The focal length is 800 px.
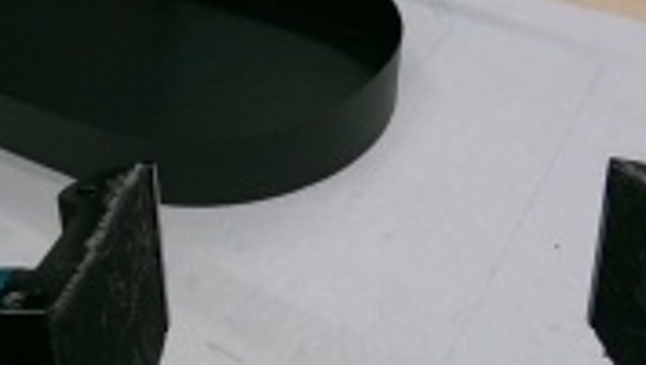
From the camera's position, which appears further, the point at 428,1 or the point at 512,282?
the point at 428,1

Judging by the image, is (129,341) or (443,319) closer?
(129,341)

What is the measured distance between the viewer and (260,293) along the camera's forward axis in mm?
252

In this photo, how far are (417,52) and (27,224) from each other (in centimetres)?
18.7

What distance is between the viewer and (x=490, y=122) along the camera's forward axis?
1.070 ft

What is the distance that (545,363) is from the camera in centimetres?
23.1

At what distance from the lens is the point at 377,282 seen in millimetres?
256

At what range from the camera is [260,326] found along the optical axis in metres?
0.24

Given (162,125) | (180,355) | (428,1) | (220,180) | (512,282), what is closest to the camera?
(180,355)

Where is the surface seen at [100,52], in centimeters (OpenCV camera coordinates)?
(-10.1, -5.8, 36.7)

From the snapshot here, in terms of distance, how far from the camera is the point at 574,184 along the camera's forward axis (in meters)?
0.29

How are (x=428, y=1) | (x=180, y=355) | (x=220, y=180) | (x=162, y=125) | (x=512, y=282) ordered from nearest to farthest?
1. (x=180, y=355)
2. (x=512, y=282)
3. (x=220, y=180)
4. (x=162, y=125)
5. (x=428, y=1)

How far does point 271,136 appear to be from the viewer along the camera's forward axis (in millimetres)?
271

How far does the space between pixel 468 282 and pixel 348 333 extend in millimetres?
45

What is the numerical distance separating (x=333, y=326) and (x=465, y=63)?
0.540 feet

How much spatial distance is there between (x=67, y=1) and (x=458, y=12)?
0.19 meters

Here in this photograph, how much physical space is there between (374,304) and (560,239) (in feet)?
0.24

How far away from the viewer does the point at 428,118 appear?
0.33 metres

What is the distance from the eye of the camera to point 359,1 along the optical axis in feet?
1.19

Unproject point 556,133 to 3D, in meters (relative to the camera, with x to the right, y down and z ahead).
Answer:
(0.093, -0.019, 0.320)

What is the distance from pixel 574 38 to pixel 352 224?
0.548ft

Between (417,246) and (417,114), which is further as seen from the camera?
(417,114)

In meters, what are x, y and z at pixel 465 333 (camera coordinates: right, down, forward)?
(0.043, 0.046, 0.239)
